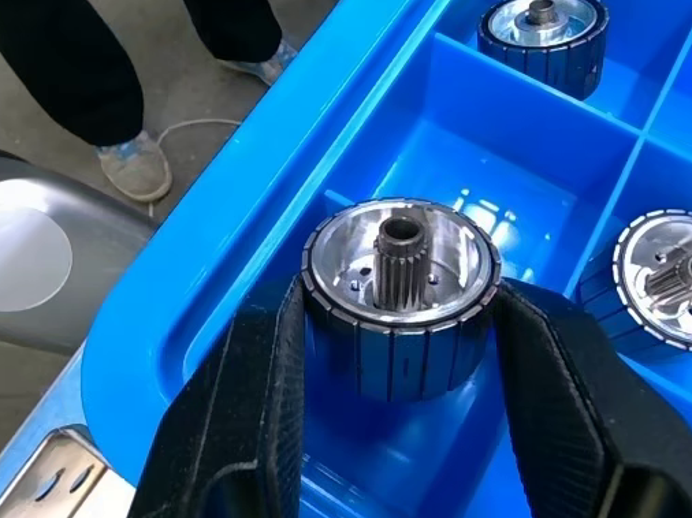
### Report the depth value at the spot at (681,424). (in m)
Approximately 0.062 m.

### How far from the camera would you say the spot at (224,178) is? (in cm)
10.3 cm, roughly.

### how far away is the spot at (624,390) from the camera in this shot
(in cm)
The camera is 6.6 cm from the spot at (624,390).

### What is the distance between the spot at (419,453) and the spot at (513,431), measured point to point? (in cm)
They're about 4.2 cm apart.

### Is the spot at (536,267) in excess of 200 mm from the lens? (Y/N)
N

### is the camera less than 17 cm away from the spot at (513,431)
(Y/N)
Y

